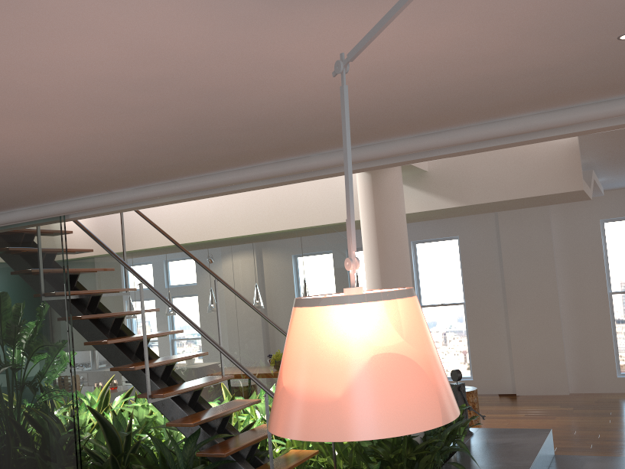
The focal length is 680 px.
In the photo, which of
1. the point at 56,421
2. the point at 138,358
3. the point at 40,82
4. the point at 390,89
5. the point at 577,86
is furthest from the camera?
the point at 138,358

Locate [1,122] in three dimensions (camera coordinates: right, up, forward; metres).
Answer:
(-1.01, 0.37, 2.20)

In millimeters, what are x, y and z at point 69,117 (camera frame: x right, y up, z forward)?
(-796, 383, 2222)

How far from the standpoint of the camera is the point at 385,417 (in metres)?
1.10

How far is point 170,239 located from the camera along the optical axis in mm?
4894

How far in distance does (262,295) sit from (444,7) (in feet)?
15.8

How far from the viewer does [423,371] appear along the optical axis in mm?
1155

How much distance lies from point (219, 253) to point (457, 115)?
13.4 feet

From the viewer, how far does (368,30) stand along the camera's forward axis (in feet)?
5.60

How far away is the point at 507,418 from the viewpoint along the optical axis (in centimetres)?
806

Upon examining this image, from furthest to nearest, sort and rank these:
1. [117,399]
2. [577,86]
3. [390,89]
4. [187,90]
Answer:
[117,399]
[577,86]
[390,89]
[187,90]

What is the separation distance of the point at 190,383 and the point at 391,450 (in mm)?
1359

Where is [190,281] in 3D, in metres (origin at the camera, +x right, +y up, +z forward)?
(-1.19, -0.46, 6.58)

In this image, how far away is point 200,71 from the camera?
1896mm

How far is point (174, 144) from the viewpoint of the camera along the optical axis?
2.74 m

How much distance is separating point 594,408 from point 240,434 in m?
5.59

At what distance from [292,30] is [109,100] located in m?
0.71

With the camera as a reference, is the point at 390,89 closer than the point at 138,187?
Yes

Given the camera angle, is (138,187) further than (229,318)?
No

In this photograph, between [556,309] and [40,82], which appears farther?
[556,309]

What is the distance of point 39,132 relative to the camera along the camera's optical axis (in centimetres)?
237

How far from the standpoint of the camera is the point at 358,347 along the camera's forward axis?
3.72 feet

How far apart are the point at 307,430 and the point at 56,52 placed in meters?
1.13
